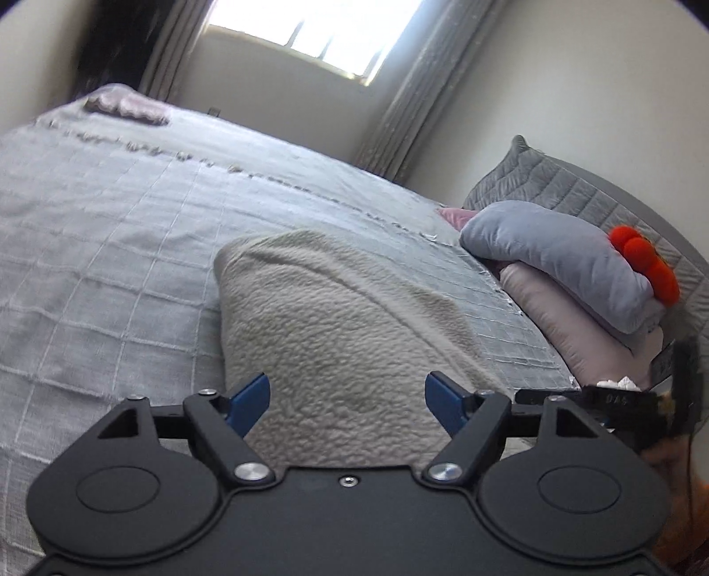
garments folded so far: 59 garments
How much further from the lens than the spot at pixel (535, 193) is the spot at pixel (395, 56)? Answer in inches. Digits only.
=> 21.1
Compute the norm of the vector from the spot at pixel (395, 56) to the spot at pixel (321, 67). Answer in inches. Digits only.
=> 23.5
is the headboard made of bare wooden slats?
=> no, it's grey and quilted
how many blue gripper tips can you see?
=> two of them
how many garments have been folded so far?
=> 59 garments
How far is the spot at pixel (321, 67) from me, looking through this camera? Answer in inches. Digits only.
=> 77.0
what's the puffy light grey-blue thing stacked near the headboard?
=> it's a pillow.
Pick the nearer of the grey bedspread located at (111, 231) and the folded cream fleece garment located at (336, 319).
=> folded cream fleece garment
